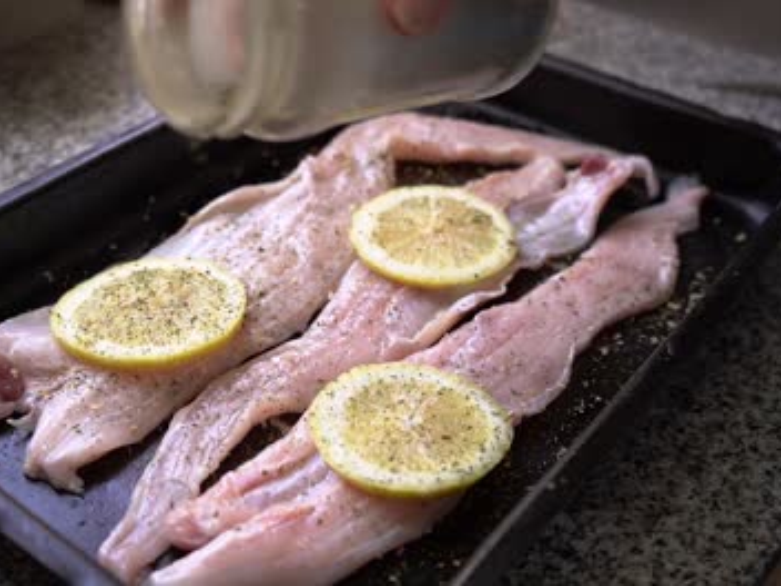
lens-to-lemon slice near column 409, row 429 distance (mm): 472
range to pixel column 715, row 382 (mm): 533
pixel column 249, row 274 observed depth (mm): 552
